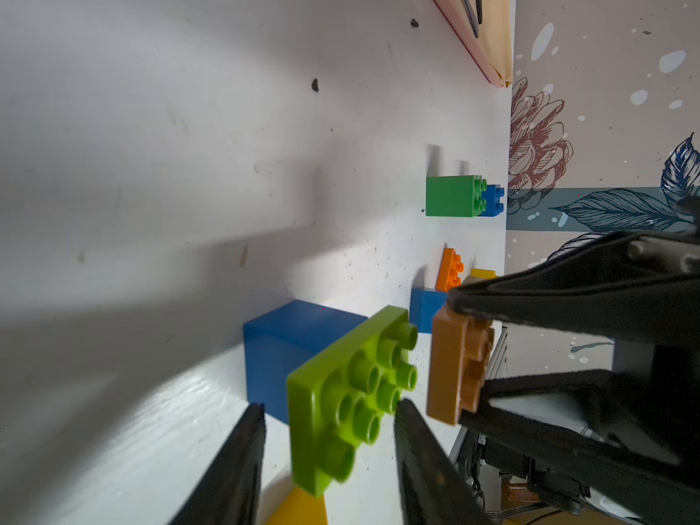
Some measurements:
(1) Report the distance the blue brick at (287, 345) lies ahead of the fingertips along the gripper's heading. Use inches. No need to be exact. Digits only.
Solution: 1
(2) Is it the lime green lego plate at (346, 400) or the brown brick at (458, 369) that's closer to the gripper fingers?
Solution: lime green lego plate
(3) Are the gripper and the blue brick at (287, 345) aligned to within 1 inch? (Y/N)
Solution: Y.
